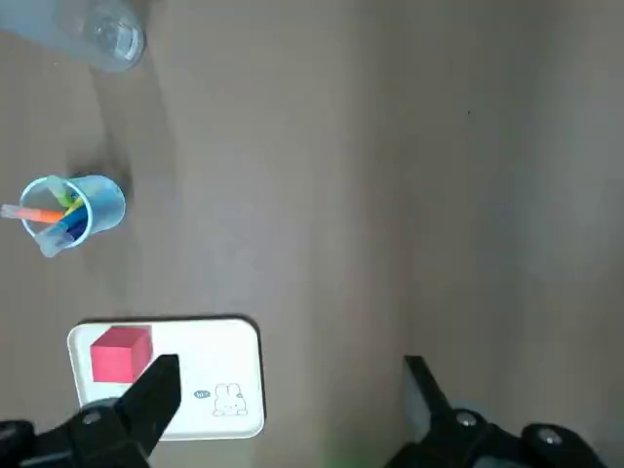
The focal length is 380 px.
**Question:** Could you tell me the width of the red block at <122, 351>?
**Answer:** Probably around 8.6 cm.

